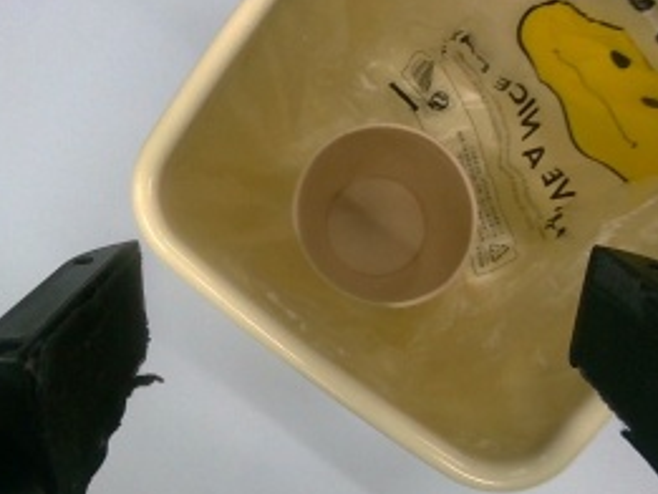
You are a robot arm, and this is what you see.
Range to the spot at (520, 21)? Use m. Roughly is fine. Reply in plain English. Its depth is about 0.22 m.
Can you see the bin? Yes
Please tell me the depth of the brown paper cup as seen from the camera. Use m. Roughly is fine. Reply in plain English. 0.30 m or so.
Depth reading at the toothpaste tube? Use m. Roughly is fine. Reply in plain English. I don't see any toothpaste tube in this image.
